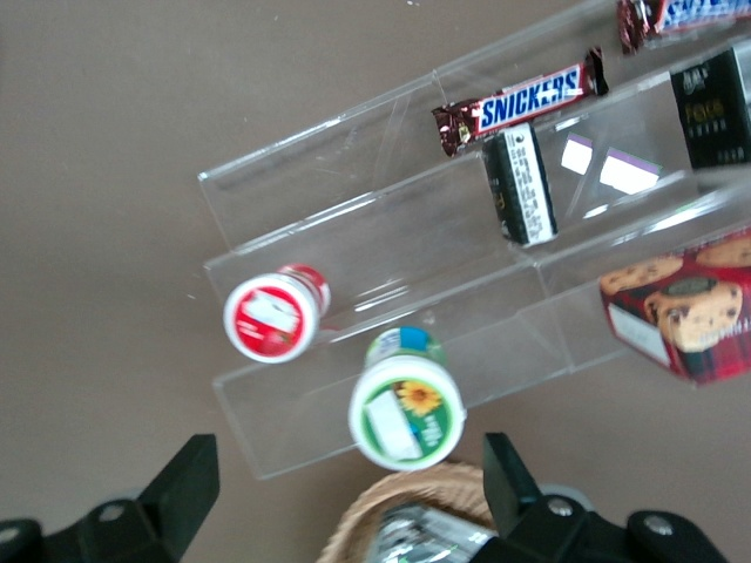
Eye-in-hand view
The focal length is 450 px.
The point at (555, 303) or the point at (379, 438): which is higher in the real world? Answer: The point at (379, 438).
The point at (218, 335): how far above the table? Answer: 0.0 cm.
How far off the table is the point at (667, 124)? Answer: 1.9 cm.
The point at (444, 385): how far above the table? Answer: 23.0 cm.
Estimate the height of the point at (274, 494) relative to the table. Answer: 0.0 cm.
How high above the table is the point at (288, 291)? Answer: 17.0 cm.
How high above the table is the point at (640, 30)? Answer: 4.2 cm.
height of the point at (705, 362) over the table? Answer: 23.0 cm.
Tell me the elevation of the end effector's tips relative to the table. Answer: 29.3 cm.
